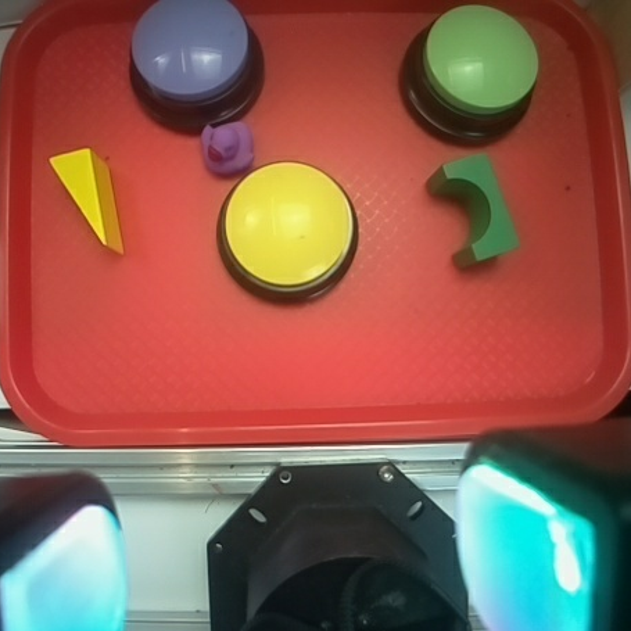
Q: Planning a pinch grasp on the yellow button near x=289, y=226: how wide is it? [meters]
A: I'd say 0.082 meters.
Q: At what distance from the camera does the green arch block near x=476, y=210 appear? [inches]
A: Around 11.1 inches.
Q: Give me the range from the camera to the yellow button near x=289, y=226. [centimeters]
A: Maybe 26.3 centimeters.
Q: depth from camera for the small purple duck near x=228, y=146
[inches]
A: About 10.6 inches.
